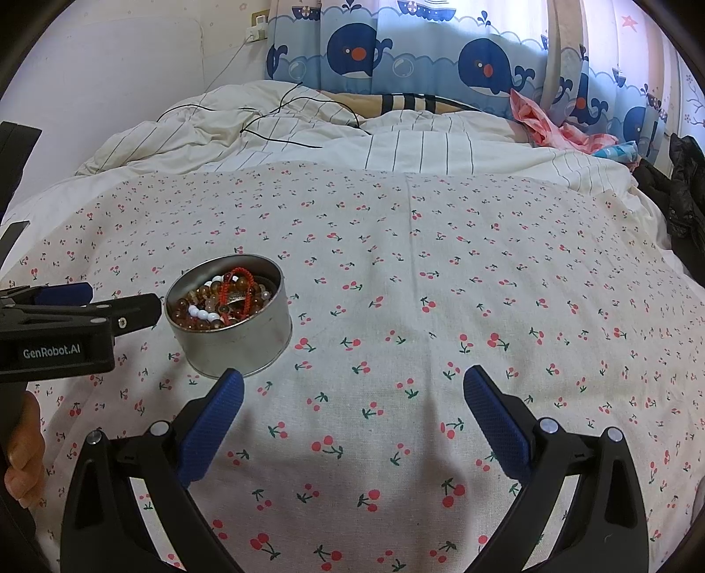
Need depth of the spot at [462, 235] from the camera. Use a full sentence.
Measured from the camera, the spot at [462, 235] is 12.1 inches away.

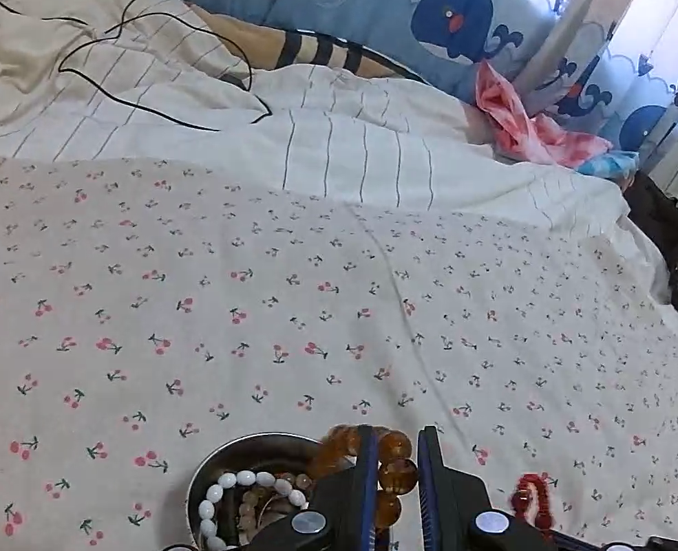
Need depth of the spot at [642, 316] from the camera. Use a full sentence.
Measured from the camera, the spot at [642, 316] is 23.5 inches away.

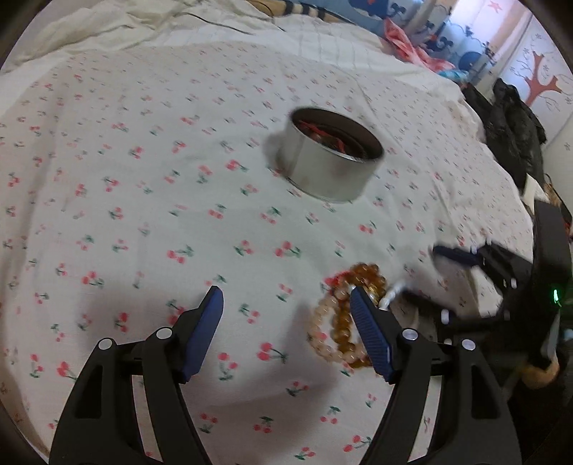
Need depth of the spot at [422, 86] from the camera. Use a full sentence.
Measured from the camera, the spot at [422, 86] is 20.7 inches away.

